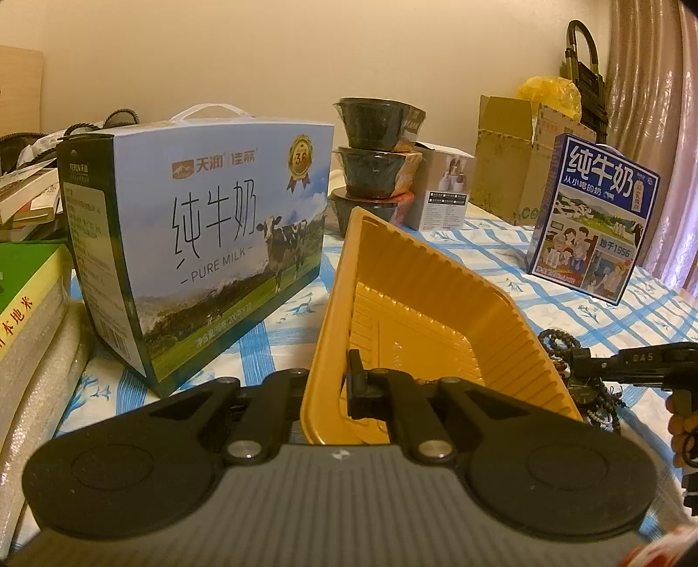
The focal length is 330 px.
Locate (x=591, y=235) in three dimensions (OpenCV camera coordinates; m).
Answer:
(0.472, -0.076, 0.471)

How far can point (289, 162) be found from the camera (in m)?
0.297

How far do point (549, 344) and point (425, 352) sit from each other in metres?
0.208

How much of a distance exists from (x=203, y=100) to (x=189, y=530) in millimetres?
1169

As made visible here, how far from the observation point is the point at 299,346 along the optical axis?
31.0 centimetres

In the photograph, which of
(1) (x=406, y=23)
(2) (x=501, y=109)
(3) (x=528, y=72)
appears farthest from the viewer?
(3) (x=528, y=72)

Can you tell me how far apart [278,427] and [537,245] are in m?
0.610

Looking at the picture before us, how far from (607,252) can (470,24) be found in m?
1.195

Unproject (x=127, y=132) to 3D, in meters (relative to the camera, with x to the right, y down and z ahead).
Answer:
(-0.119, -0.080, 0.141)

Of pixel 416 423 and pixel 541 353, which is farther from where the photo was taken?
pixel 541 353

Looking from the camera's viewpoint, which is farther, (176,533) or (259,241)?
(259,241)

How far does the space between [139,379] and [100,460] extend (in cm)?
22.5

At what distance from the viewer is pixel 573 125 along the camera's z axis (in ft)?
2.585

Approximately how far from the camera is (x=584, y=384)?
252mm

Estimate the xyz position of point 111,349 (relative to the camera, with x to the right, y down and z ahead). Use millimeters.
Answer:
(-210, 67, 240)

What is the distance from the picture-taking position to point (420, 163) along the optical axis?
0.638 meters

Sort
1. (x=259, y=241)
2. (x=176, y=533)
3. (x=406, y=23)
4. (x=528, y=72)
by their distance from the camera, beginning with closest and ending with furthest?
(x=176, y=533) < (x=259, y=241) < (x=406, y=23) < (x=528, y=72)

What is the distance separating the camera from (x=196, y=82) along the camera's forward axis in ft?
2.870

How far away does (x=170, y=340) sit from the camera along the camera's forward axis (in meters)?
0.220

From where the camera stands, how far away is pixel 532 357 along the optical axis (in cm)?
24.2

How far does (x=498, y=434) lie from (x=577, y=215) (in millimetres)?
595

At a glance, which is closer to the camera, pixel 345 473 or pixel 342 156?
pixel 345 473

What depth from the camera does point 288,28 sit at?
0.878 metres
